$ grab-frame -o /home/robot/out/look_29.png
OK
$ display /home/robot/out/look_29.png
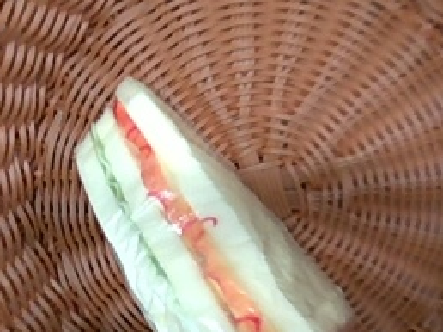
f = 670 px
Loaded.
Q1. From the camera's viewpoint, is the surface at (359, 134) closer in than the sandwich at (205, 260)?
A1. nope

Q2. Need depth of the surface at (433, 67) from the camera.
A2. 11.9 inches

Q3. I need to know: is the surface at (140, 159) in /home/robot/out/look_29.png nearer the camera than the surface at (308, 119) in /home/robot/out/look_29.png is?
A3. yep

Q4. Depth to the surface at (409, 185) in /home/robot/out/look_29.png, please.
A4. 12.2 inches

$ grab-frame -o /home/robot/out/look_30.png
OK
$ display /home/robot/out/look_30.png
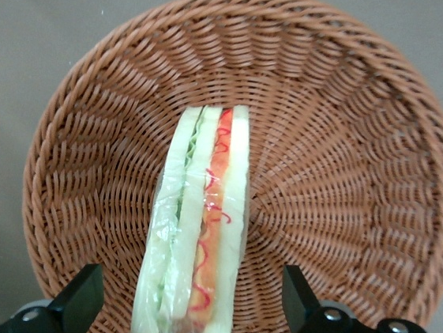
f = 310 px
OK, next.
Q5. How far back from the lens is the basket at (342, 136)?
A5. 9.3 inches

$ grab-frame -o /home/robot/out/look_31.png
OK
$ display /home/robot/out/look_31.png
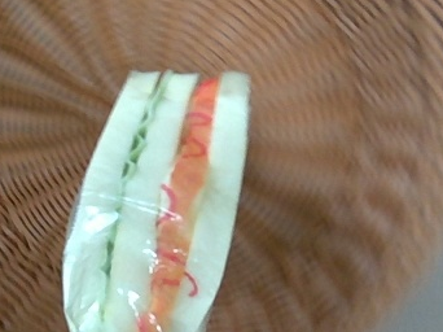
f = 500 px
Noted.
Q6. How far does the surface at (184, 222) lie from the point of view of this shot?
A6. 6.1 inches

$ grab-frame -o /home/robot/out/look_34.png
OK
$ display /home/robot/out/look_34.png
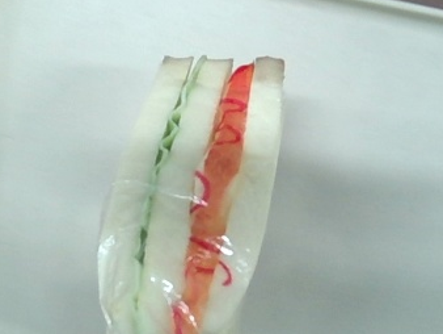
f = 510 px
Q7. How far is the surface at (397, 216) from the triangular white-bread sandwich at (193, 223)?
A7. 6.7 inches

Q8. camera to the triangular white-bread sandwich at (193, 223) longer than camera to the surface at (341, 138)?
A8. nope

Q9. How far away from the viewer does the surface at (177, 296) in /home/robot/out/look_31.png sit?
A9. 5.7 inches

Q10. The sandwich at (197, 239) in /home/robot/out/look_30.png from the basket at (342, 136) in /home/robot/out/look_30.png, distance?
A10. 5.7 inches

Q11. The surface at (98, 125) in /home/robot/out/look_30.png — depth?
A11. 8.8 inches

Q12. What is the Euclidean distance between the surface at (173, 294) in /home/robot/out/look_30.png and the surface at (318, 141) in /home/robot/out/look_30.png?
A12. 6.1 inches

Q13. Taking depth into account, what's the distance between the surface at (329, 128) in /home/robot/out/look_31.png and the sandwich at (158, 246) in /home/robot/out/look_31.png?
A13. 6.0 inches

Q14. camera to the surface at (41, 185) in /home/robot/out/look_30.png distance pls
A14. 8.1 inches

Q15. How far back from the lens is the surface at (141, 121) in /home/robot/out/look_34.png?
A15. 6.2 inches

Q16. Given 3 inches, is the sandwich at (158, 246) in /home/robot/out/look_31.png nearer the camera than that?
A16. nope

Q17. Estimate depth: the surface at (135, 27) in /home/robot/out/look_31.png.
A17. 10.7 inches

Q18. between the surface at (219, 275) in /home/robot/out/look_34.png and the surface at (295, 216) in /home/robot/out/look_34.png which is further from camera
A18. the surface at (295, 216) in /home/robot/out/look_34.png

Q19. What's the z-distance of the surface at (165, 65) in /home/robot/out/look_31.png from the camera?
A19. 10.8 inches

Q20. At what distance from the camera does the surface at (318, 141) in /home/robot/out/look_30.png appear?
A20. 9.2 inches

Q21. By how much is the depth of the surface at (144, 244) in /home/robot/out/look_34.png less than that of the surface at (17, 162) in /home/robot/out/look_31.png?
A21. 6.1 inches

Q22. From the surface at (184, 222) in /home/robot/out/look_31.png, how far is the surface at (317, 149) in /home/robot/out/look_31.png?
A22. 5.5 inches

